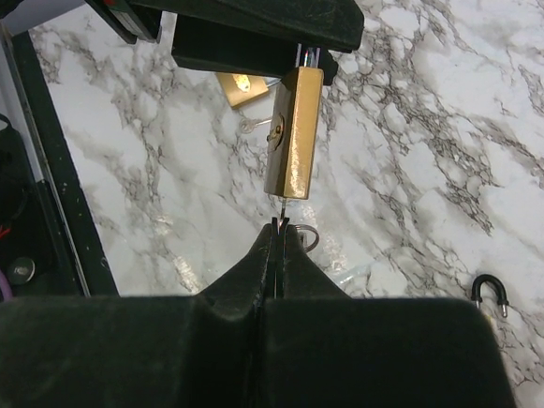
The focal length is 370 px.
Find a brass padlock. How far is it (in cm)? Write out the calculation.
Pixel: (291, 137)
Endpoints: (284, 197), (300, 67)
Span in the image = sqrt((300 - 284)**2 + (197 - 67)**2) = 131 px
Real span ~ 4.5 cm
Distance from the camera = focal length * real span / span in the image = 370 * 4.5 / 131 = 12.7 cm
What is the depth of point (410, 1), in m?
0.491
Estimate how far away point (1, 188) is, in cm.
39.4
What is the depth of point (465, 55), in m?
0.457
